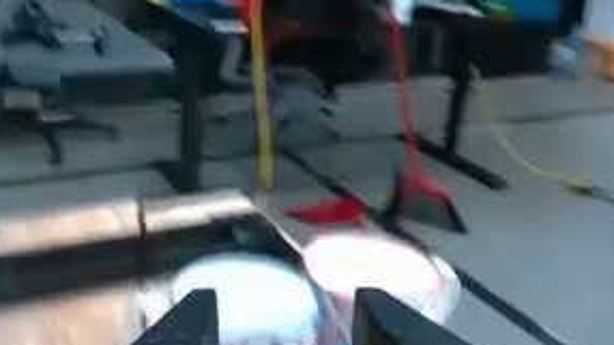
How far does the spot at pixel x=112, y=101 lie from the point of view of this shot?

From where the picture was taken, the spot at pixel x=112, y=101 is about 92.1 cm away.

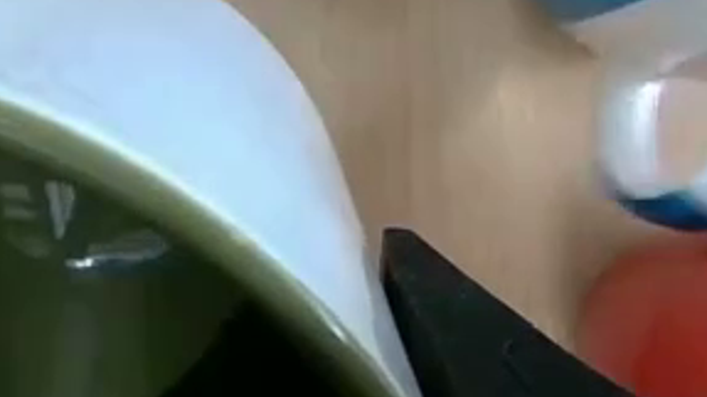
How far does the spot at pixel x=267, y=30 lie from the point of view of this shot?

From where the picture was taken, the spot at pixel x=267, y=30 is about 20.2 cm away.

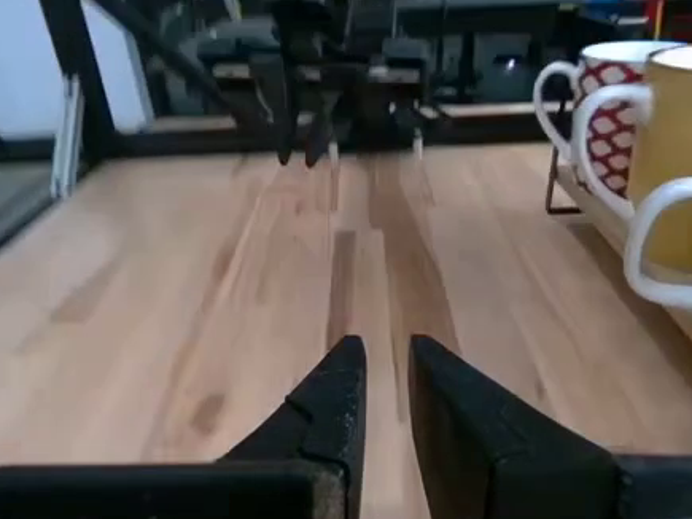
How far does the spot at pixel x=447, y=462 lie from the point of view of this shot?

From where the picture was taken, the spot at pixel x=447, y=462 is about 7.8 cm away.

